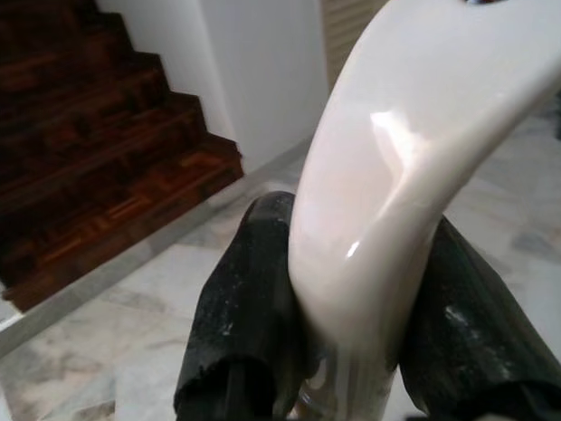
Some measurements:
(1) How far is the point at [325, 356] from where the picture was taken (centimetres)?
Solution: 6.4 cm
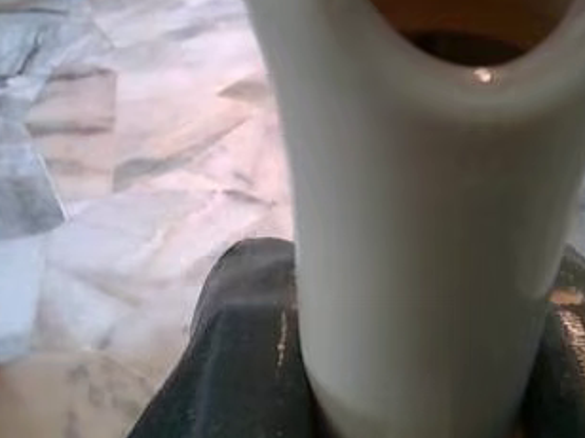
(2) How far is the point at [525, 346] from where the picture was taken (centimetres)?
Solution: 6.1 cm
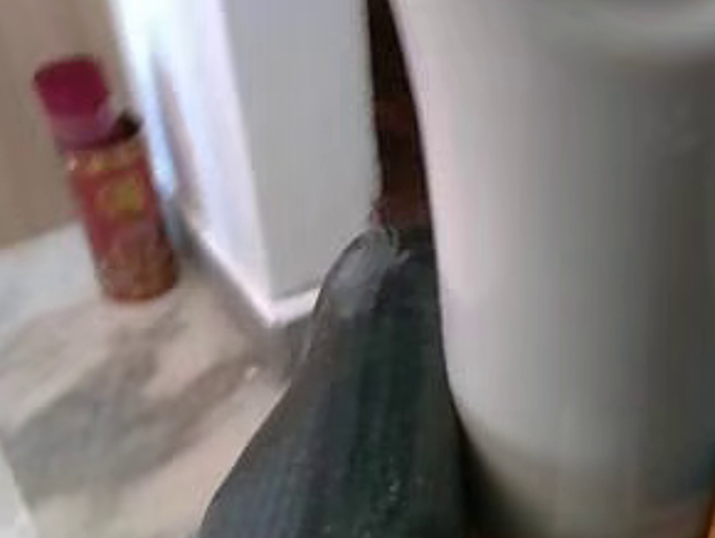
(3) How far is the point at [499, 467] from where the picture was taken (centimetres)?
Solution: 6.7 cm
